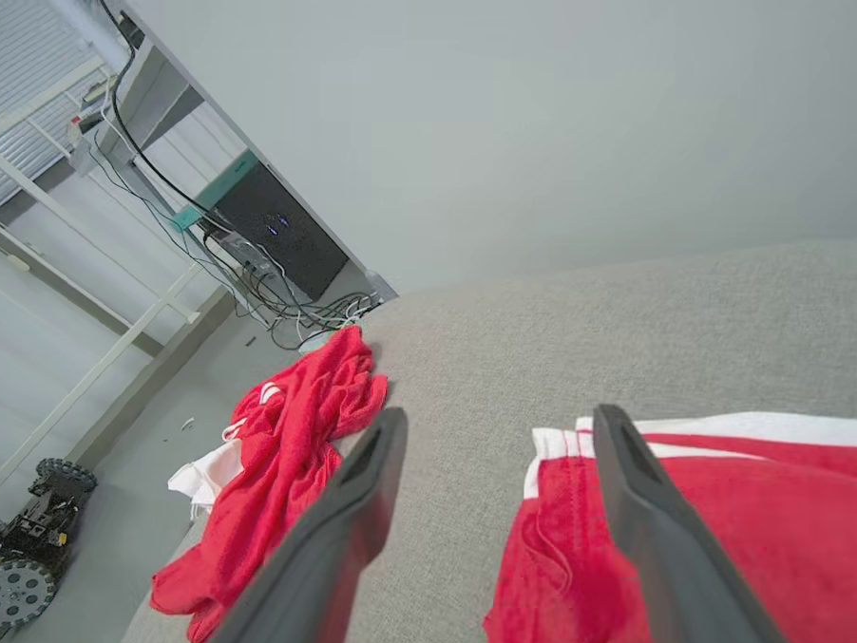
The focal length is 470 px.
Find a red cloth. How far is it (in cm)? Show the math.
Location: (322, 405)
Edge pixels: (162, 611), (360, 334)
Size in pixels = √((360 - 162)² + (611 - 334)²) = 340 px
Physical size ≈ 25.5 cm
Distance = focal length × physical size / size in pixels = 470 × 25.5 / 340 = 35.2 cm
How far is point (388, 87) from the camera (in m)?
0.605
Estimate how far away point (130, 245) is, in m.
1.981
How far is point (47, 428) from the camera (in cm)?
169.7
